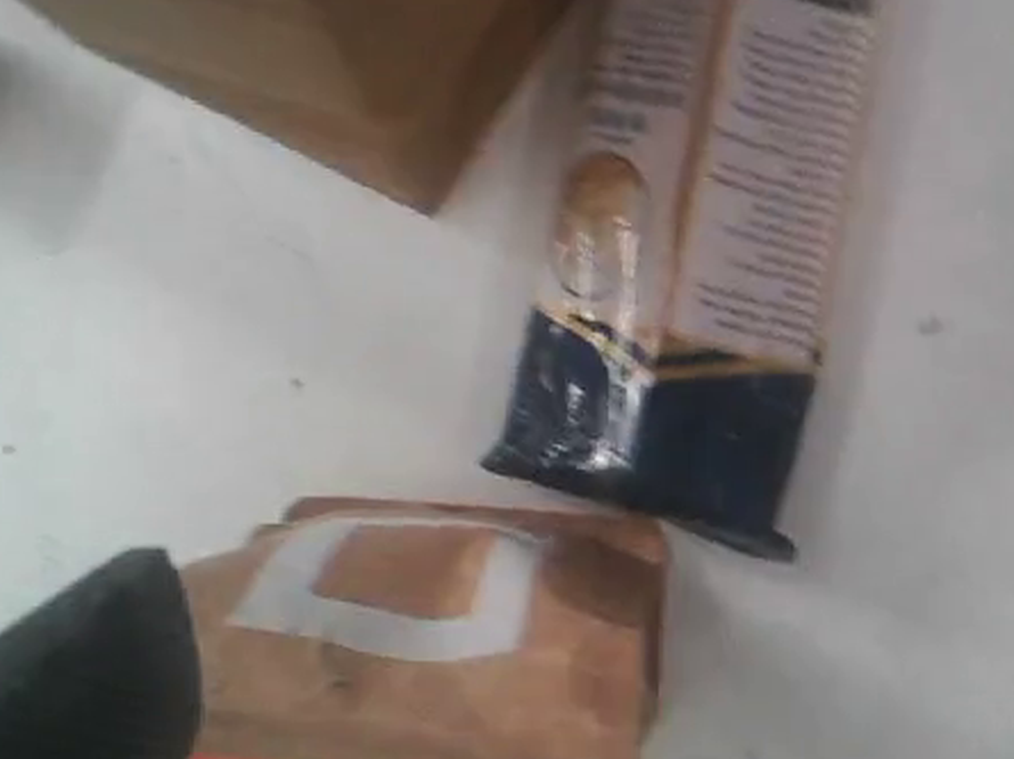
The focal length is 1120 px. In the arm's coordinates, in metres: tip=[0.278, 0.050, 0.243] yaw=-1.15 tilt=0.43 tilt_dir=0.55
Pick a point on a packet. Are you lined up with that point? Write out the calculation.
Packet: pixel (675, 336)
Where the gripper would land: (652, 485)
Gap right in the picture ≈ 0.007 m
Gap up in the picture ≈ 0.044 m
Picture right, in the arm's axes = (cos(yaw), sin(yaw)) = (cos(-1.15), sin(-1.15)) = (0.408, -0.913)
Picture up, in the arm's axes = (-sin(yaw), cos(yaw)) = (0.913, 0.408)
Move = gap right · picture right + gap up · picture up = 0.007 · (0.408, -0.913) + 0.044 · (0.913, 0.408) = (0.043, 0.012) m
Goal = tip + move = (0.278, 0.050) + (0.043, 0.012) = (0.321, 0.062) m
Length of the move = √(0.043² + 0.012²) = 0.045 m
Lined up (within 0.02 m)? 0.045 ≥ 0.02, so no
